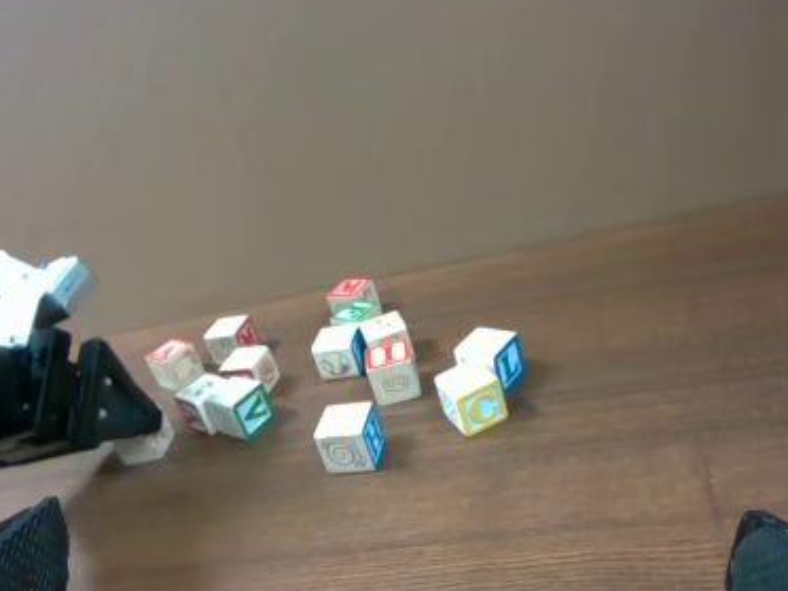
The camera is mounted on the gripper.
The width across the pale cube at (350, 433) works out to 39 millimeters.
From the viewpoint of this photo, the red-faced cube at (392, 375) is 449 millimeters away.
